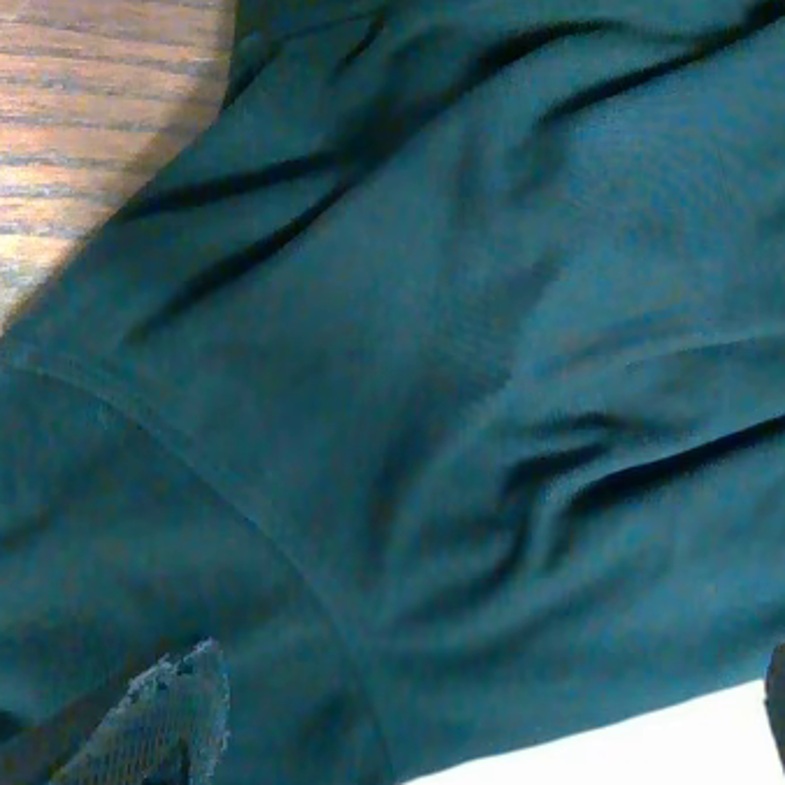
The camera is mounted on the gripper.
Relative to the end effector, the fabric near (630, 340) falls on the right.
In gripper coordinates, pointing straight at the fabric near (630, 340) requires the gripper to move down.
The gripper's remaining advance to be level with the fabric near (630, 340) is 0.205 m.
